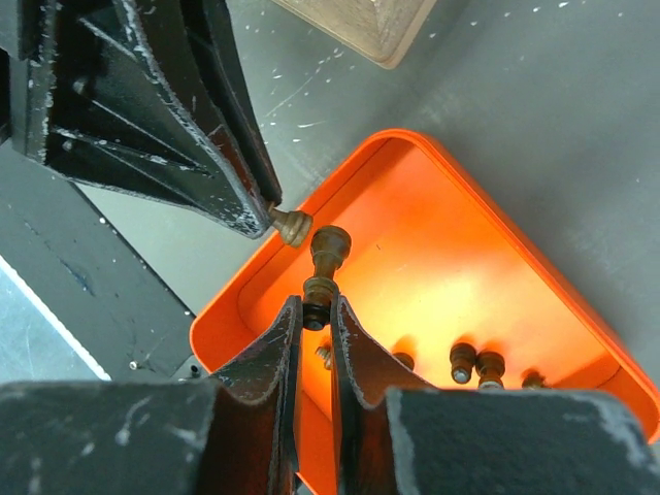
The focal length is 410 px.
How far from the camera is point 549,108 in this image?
0.673 ft

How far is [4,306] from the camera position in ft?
1.264

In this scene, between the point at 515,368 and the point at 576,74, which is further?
the point at 515,368

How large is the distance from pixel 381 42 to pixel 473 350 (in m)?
0.181

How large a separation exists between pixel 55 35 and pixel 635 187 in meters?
0.243

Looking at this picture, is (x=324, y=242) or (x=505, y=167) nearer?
(x=324, y=242)

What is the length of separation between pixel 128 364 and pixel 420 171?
291mm

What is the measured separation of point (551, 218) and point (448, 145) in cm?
6.8

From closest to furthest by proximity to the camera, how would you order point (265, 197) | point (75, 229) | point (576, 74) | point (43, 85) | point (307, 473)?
point (43, 85) < point (265, 197) < point (576, 74) < point (307, 473) < point (75, 229)

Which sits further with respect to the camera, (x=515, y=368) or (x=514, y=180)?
(x=515, y=368)

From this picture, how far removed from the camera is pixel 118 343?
0.345 meters

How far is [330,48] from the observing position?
0.234 metres

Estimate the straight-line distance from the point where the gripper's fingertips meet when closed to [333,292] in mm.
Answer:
7

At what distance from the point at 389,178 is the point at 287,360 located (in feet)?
0.556

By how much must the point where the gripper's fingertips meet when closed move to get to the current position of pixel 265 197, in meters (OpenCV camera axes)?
(-0.023, -0.042, 0.016)

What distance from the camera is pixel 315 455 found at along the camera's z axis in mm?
268

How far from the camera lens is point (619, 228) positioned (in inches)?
8.18

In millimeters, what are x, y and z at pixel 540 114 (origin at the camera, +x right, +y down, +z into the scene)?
(109, -70, 207)

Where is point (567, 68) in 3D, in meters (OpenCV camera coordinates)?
(0.118, -0.090, 0.198)

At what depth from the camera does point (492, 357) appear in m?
0.239

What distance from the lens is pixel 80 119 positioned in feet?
0.396

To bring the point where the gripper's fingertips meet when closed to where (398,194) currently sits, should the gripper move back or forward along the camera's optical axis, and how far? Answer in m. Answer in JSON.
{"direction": "forward", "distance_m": 0.090}

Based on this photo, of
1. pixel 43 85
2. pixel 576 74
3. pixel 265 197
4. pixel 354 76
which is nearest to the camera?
pixel 43 85

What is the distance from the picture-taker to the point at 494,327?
0.786 ft

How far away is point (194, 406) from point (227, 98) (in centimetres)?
11.8

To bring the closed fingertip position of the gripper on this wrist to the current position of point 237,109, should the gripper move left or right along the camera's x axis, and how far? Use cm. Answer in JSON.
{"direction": "left", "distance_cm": 2.7}

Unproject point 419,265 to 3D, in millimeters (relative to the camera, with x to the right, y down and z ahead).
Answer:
(54, 9, 246)
